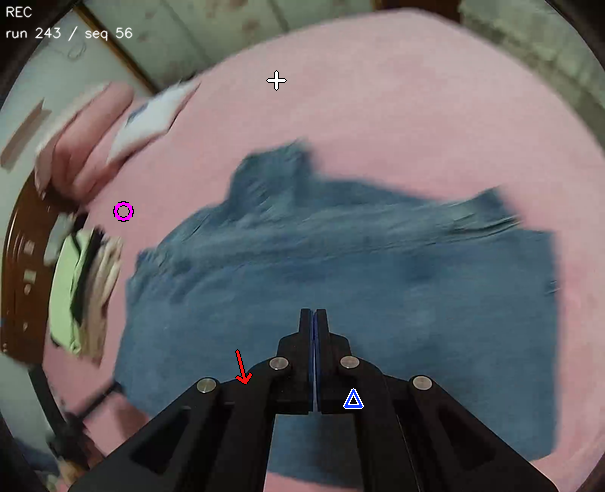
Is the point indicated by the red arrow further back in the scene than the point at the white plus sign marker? No.
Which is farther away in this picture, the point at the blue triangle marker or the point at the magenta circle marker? The point at the magenta circle marker.
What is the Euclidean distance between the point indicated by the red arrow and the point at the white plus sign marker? Approx. 0.597 m.
